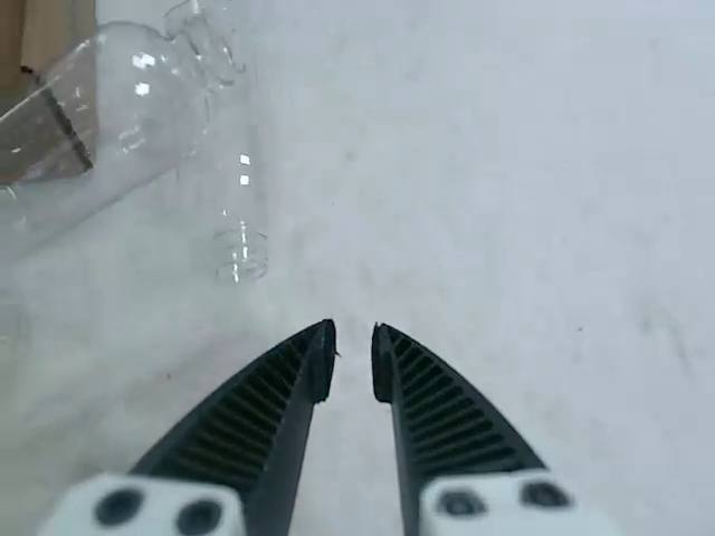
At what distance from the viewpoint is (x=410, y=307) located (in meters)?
0.197

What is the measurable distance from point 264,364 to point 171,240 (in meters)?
0.104

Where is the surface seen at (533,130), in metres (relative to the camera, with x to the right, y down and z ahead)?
(0.079, -0.066, 0.241)

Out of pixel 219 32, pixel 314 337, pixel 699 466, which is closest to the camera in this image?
pixel 314 337

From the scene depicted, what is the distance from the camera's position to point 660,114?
25.5 centimetres

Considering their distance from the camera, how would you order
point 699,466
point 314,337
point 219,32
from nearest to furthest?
point 314,337 → point 699,466 → point 219,32

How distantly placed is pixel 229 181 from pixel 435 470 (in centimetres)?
16.1

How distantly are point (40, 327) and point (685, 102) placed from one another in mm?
310

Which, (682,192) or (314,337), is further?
(682,192)

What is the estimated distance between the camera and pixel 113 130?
212 millimetres

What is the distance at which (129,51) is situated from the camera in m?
0.225

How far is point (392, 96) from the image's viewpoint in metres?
0.241

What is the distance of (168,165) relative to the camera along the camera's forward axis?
212 mm

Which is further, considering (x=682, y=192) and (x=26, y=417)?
(x=682, y=192)

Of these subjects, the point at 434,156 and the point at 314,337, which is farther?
the point at 434,156

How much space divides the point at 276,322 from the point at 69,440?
0.076 meters

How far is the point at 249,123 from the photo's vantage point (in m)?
0.226

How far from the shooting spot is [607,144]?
242mm

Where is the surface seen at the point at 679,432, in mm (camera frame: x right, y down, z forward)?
(115, 60, 186)

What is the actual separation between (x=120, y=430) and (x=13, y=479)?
0.034 m

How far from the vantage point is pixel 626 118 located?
25.1 cm

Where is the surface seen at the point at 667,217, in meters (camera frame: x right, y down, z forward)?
(0.135, -0.023, 0.227)

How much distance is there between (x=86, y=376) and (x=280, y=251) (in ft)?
0.264
